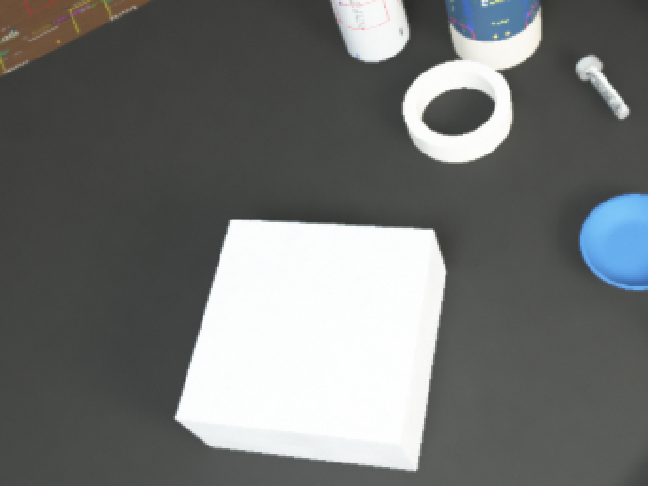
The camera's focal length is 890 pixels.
Which of the spot at pixel (274,373) and the spot at pixel (486,55) is the camera farther from? Format: JSON -> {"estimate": "spot at pixel (486,55)"}
Along the viewing direction, how far away is the spot at pixel (362,340) (cm)? A rough figure will do. Format: JSON -> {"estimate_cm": 67}
I'd like the distance from the camera to the spot at pixel (307,453). Use cm. A rough figure will do. Format: JSON -> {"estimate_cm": 70}
Compute the depth of the spot at pixel (468,272) in camera coordinates. Use cm. A rough figure will do. Format: JSON -> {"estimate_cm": 76}
